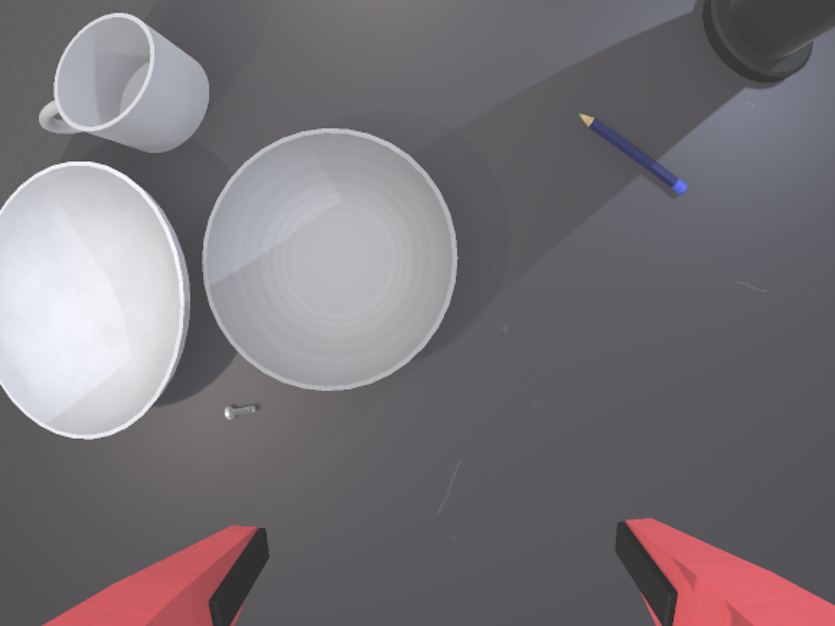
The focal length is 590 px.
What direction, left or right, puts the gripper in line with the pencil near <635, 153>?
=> right
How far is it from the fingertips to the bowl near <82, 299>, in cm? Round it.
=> 40
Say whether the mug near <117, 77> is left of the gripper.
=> yes
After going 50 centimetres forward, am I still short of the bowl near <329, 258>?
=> no
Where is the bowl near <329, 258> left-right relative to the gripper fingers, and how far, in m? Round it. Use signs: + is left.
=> 0.07
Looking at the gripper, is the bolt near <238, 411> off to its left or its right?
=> left
